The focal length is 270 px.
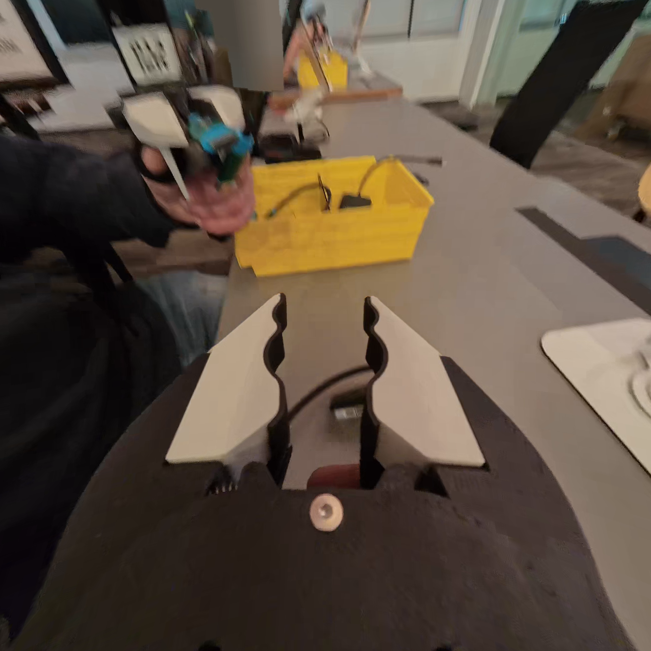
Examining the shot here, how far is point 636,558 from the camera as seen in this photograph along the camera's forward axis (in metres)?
0.20

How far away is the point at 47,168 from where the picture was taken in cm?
34.2

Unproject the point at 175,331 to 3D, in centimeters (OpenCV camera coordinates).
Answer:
(-21.9, 0.9, 39.8)

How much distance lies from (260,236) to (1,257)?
31.8 centimetres

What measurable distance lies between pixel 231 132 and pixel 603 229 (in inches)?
26.60

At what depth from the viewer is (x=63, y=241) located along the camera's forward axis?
0.40 m

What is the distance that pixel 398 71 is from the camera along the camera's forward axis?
3982mm

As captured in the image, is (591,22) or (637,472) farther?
(591,22)

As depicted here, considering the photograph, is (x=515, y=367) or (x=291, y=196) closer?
(x=515, y=367)

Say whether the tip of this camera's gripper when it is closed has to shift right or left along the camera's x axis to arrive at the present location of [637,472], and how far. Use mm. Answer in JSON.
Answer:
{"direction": "right", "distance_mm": 276}

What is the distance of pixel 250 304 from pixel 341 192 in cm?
31.3

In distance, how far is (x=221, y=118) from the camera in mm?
156

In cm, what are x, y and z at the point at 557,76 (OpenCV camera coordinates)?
(77.6, -83.5, 91.5)

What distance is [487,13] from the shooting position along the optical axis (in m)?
3.55

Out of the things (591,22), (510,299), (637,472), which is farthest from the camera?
(591,22)

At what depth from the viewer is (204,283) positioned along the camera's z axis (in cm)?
48.3

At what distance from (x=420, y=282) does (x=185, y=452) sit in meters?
0.42

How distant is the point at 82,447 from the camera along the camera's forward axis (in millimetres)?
247

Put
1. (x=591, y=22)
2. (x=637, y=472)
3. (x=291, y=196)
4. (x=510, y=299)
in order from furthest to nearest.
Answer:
(x=591, y=22)
(x=291, y=196)
(x=510, y=299)
(x=637, y=472)

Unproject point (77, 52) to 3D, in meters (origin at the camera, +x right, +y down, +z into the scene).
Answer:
(-2.897, -3.194, 3.191)

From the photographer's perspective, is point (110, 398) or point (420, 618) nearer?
point (420, 618)

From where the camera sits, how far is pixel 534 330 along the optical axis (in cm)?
35.3

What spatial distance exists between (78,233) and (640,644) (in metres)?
0.67

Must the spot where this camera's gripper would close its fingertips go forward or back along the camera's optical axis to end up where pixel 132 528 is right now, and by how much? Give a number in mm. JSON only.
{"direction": "back", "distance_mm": 102}

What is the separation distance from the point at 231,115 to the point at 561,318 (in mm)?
437

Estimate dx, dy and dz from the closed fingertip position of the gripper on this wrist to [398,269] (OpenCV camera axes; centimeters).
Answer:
(12.0, -7.7, 29.9)

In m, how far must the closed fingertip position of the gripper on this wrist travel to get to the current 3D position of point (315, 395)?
0.17
